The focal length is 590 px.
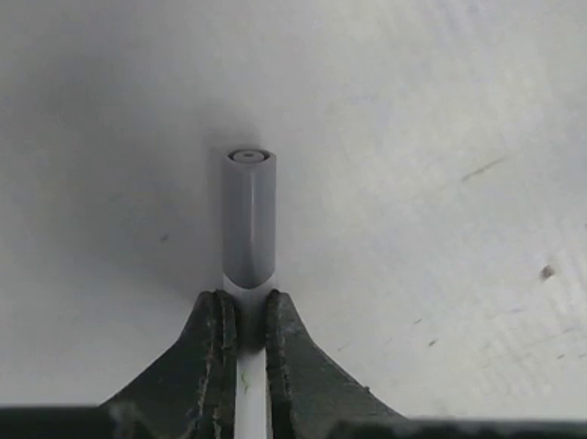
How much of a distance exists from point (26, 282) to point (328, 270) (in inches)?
3.06

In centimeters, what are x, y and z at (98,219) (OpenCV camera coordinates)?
(-4.7, 0.0, 14.2)

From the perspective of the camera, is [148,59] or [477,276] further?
[477,276]

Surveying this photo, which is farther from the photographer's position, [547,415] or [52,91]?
[547,415]

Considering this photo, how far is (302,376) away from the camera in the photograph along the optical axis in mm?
90

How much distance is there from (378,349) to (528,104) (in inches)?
2.91

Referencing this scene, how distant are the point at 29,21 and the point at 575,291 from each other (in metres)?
0.15

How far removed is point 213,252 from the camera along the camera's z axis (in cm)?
14.8

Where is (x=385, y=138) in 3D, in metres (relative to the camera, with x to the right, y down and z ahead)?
(0.021, -0.019, 0.139)

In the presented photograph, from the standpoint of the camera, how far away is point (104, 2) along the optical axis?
4.78 inches

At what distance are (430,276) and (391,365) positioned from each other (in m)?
0.03

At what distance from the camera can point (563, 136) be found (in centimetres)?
14.3

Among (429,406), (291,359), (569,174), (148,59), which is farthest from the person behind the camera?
(429,406)

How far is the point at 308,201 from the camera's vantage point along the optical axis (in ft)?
0.47

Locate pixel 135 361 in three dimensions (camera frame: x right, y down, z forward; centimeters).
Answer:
(-4.4, 3.9, 16.0)

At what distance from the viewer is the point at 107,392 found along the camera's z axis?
16.4cm

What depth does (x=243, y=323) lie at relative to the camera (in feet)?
0.38

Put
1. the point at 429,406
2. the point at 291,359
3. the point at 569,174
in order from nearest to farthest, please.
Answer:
the point at 291,359 → the point at 569,174 → the point at 429,406

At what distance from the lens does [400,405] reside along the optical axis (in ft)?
0.57

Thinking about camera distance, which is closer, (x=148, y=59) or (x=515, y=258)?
(x=148, y=59)

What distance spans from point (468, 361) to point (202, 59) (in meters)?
0.11

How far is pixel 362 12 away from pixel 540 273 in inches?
3.28

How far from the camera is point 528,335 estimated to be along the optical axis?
167 mm
